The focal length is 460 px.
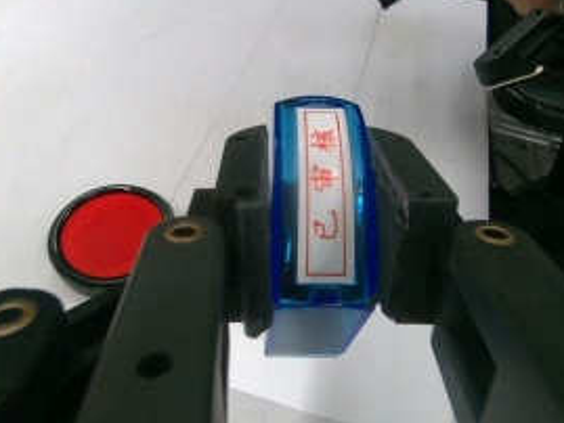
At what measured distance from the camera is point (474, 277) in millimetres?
69

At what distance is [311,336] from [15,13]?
40.5 cm

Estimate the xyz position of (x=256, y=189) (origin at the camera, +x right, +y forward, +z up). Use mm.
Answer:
(-5, 83, 4)

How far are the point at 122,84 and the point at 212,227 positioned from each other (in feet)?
0.974

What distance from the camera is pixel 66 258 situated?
0.783 ft

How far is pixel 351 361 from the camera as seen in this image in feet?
0.772

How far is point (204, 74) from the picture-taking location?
357 millimetres

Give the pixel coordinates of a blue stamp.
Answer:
(319, 227)

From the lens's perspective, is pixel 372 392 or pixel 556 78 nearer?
pixel 372 392

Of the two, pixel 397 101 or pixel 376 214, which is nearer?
pixel 376 214

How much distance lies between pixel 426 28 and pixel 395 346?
0.323 metres

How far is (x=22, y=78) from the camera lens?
331mm

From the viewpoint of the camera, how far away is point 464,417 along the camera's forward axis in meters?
0.074

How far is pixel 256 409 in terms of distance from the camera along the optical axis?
216 mm

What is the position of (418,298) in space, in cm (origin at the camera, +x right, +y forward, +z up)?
(2.7, 8.9, -1.7)

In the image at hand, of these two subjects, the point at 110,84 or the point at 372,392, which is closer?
the point at 372,392

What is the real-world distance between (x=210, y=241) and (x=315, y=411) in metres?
0.172

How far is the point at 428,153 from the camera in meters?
0.333
